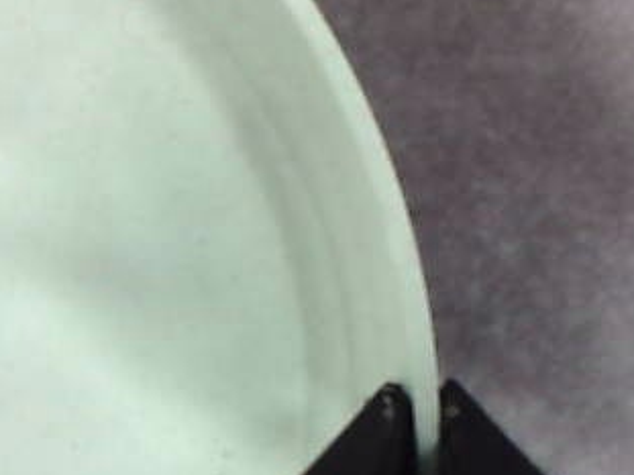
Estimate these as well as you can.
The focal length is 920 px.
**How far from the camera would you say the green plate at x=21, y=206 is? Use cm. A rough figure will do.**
17cm

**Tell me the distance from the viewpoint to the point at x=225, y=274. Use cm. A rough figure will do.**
16cm

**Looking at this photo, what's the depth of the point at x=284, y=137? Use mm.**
144mm

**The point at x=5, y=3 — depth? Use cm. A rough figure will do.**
16cm

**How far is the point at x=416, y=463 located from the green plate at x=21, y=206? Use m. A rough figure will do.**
0.09m

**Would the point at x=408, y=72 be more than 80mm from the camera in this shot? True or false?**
true

